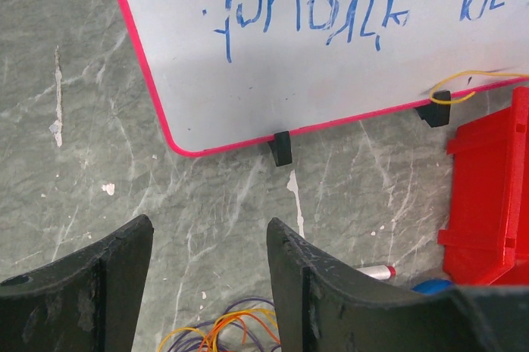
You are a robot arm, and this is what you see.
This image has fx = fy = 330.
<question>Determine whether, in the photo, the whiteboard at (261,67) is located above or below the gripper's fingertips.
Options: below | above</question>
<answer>above</answer>
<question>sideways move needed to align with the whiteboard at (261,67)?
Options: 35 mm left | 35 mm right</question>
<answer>35 mm right</answer>
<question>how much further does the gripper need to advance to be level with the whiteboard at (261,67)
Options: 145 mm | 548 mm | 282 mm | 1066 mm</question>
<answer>145 mm</answer>
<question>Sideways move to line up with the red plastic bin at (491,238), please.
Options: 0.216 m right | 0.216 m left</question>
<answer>0.216 m right</answer>
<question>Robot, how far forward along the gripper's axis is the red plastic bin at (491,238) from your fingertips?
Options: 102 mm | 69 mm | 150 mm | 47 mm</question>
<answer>47 mm</answer>
